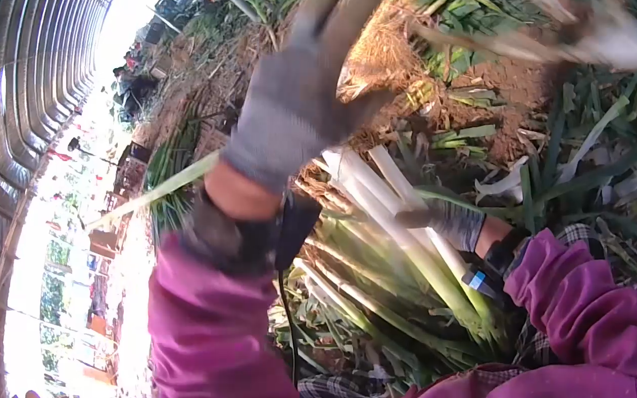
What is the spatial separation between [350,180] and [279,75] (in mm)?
224

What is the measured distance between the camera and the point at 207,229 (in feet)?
0.688

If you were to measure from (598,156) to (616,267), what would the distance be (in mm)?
319

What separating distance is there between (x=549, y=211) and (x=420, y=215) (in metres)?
0.563

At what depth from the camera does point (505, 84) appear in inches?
36.57

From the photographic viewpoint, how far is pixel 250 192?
0.208m

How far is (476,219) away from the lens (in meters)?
0.371

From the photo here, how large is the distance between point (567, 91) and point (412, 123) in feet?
1.939

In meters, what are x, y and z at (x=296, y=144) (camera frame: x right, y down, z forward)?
(-0.015, -0.036, 0.202)

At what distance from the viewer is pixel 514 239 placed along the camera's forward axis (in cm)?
33.8

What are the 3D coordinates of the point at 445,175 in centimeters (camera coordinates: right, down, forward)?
(41.2, -7.9, 95.5)

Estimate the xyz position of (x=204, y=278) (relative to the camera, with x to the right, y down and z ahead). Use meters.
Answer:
(-0.080, 0.053, 0.199)

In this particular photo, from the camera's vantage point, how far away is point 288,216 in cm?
25.1

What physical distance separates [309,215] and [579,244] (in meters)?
0.328

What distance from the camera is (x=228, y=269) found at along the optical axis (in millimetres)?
219

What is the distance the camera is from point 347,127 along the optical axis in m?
0.218

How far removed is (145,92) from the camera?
4.281 meters
